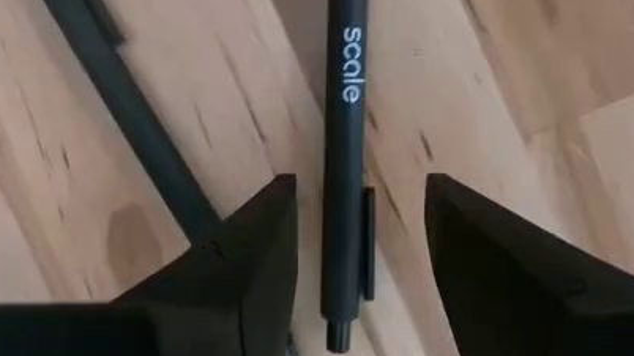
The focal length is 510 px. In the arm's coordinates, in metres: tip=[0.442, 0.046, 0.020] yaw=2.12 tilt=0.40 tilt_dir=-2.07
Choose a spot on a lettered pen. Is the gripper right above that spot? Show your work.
Lettered pen: at (347, 90)
Spot straight below the gripper: (379, 175)
Gap right in the image ≈ -0.007 m
Gap up in the image ≈ 0.021 m
Image right, in the arm's axes = (cos(yaw), sin(yaw)) = (cos(2.12), sin(2.12)) = (-0.522, 0.853)
Image up, in the arm's axes = (-sin(yaw), cos(yaw)) = (-0.853, -0.522)
Move = gap right * image right + gap up * image up = -0.007 * (-0.522, 0.853) + 0.021 * (-0.853, -0.522) = (-0.014, -0.017) m
New position = tip + move = (0.442, 0.046) + (-0.014, -0.017) = (0.428, 0.029) m
Length of the move = sqrt((-0.014)^2 + (-0.017)^2) = 0.022 m
Lined up (within 0.02 m)? 0.022 >= 0.02, so no
